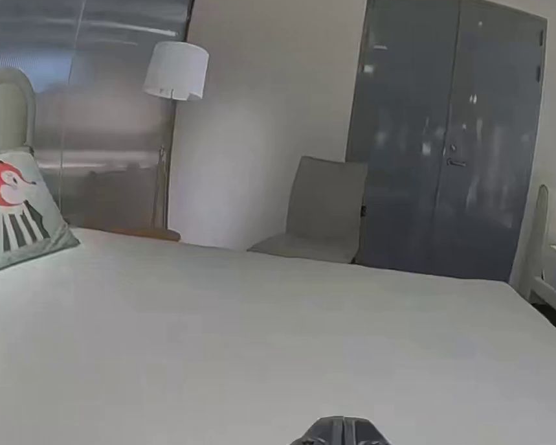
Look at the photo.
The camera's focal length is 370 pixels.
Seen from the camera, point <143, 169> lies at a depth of 252 cm.
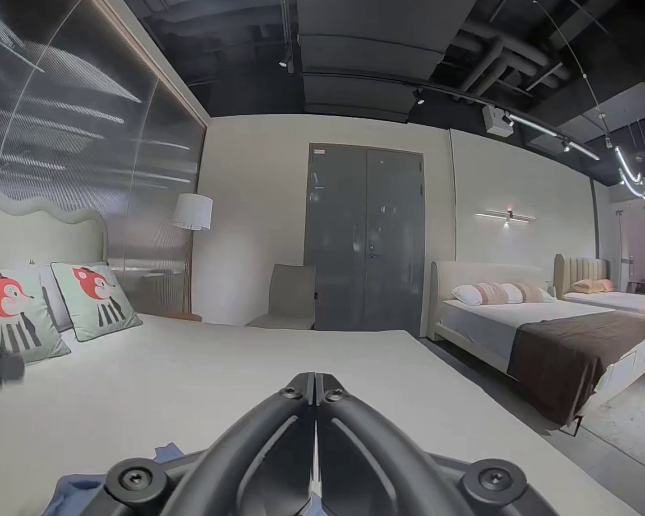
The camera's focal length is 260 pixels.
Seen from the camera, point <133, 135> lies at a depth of 159 cm.
